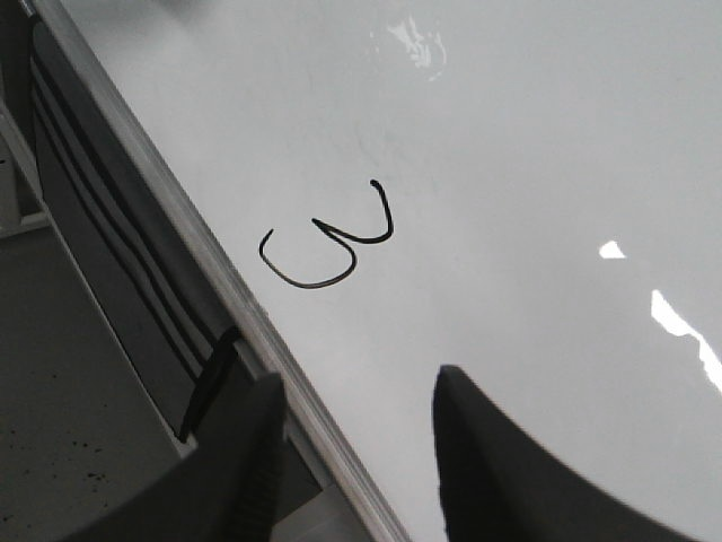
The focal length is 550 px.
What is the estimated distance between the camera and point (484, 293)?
0.920 ft

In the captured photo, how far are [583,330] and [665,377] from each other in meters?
0.038

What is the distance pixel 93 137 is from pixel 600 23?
1.492ft

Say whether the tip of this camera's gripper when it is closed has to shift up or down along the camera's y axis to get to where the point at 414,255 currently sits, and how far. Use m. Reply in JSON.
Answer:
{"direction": "up", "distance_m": 0.034}

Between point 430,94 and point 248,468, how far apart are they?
0.826ft

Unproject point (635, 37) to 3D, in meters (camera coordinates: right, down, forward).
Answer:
(0.120, -0.099, 0.249)

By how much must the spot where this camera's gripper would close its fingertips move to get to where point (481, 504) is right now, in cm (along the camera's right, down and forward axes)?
(1.7, 0.5, -3.3)

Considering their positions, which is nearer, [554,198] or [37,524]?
[554,198]

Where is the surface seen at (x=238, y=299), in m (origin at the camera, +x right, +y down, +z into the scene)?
(-0.079, 0.025, 0.345)

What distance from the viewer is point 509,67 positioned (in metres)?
0.277

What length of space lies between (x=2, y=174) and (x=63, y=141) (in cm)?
53.3

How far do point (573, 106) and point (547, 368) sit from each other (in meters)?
0.124

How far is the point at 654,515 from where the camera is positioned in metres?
0.246

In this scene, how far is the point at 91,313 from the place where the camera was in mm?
1168

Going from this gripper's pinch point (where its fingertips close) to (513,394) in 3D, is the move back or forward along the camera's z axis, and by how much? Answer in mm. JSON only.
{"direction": "forward", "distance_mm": 156}

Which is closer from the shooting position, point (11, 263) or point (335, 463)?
point (335, 463)

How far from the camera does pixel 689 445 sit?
0.786 ft

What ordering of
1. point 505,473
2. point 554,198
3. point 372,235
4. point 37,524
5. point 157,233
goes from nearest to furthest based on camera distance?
point 505,473, point 554,198, point 372,235, point 157,233, point 37,524

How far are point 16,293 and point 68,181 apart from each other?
668 millimetres

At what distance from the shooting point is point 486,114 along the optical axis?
0.281 metres

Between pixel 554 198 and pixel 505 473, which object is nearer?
pixel 505 473

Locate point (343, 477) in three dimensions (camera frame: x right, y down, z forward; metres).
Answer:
(-0.012, 0.122, 0.312)

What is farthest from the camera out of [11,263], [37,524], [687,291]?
[11,263]

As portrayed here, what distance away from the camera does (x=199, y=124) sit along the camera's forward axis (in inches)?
14.29

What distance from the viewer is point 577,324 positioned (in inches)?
10.24

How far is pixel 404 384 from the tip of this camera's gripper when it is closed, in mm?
188

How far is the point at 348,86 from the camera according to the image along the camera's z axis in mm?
317
